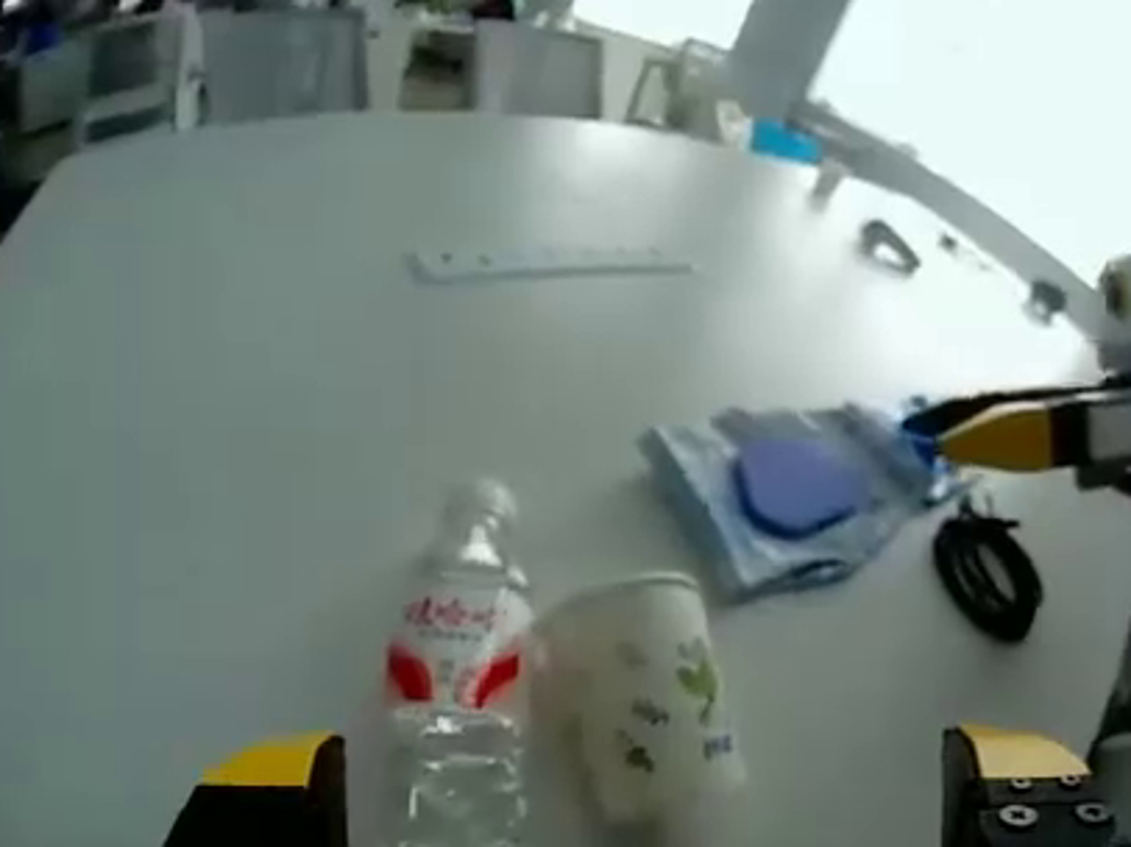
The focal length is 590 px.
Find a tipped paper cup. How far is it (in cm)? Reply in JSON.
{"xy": [633, 697], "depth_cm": 19.1}
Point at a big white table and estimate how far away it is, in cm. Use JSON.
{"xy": [126, 502], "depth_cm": 22.5}
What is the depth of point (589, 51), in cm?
138.1
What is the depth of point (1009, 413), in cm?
20.1
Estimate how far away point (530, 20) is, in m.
2.56
